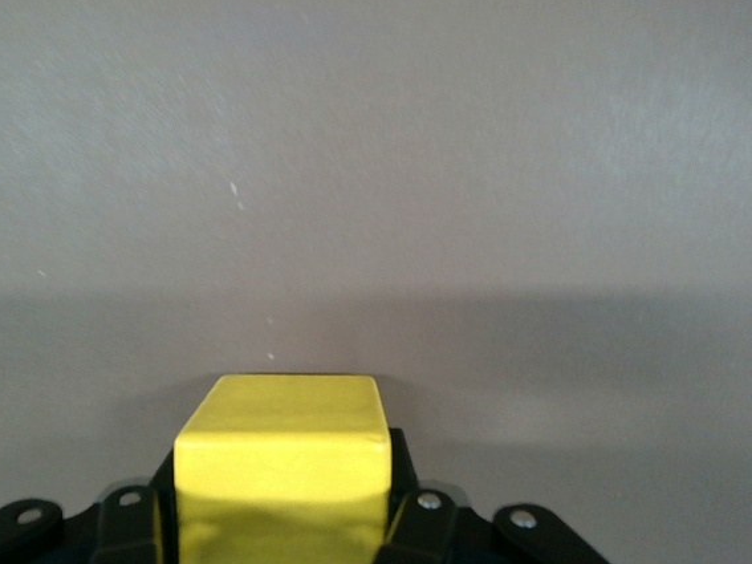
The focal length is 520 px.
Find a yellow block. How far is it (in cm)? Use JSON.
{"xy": [284, 457], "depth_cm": 11.7}
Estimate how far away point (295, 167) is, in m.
0.164
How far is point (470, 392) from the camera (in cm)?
16.8
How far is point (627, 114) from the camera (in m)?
0.159
